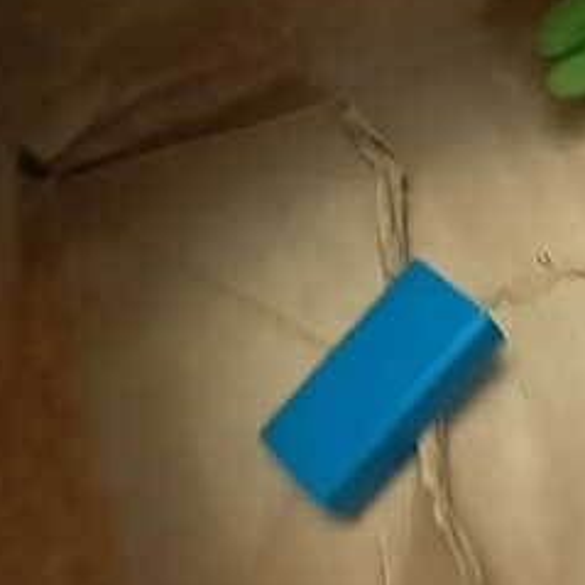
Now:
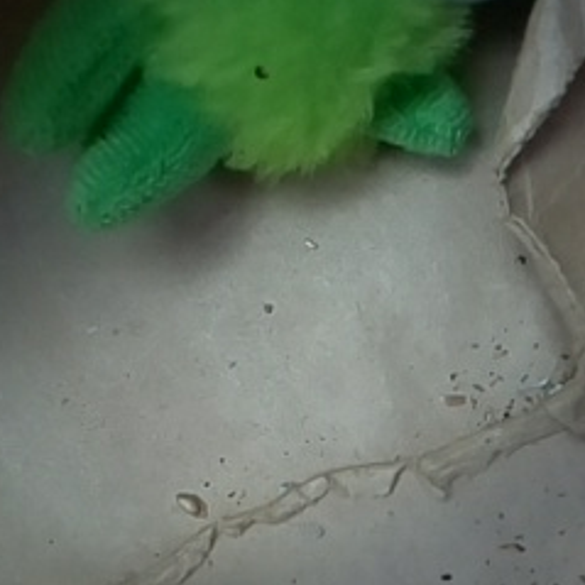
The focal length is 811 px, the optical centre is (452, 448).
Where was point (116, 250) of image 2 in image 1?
[528, 126]
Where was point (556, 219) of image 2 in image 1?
out of view
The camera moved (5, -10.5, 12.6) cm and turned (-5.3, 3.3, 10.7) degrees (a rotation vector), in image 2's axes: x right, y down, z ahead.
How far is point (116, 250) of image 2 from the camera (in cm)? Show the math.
In image 1: (528, 126)
Lens distortion: too large to triangulate
Estimated depth ~ 14.9 cm
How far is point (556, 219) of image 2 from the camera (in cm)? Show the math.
In image 1: out of view, so can't triangulate
Estimated depth ~ 15.1 cm
